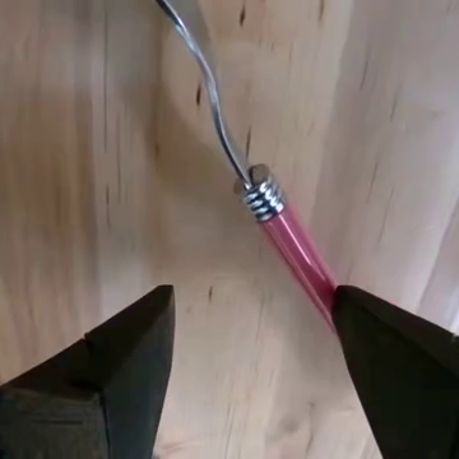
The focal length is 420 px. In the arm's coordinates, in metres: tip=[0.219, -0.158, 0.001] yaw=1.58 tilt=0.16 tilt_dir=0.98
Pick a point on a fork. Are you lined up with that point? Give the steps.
Fork: at (281, 230)
Where the gripper would land: (249, 273)
Offset right in the picture ≈ 0.006 m
Offset up in the picture ≈ 0.018 m
Picture right, in the arm's axes = (cos(yaw), sin(yaw)) = (cos(1.58), sin(1.58)) = (-0.009, 1.000)
Picture up, in the arm's axes = (-sin(yaw), cos(yaw)) = (-1.000, -0.009)
Move = offset right * picture right + offset up * picture up = 0.006 * (-0.009, 1.000) + 0.018 * (-1.000, -0.009) = (-0.018, 0.006) m
Target = tip + move = (0.219, -0.158) + (-0.018, 0.006) = (0.201, -0.152) m
Distance to move = sqrt((-0.018)^2 + 0.006^2) = 0.019 m
Lined up (within 0.02 m)? 0.019 < 0.02, so yes
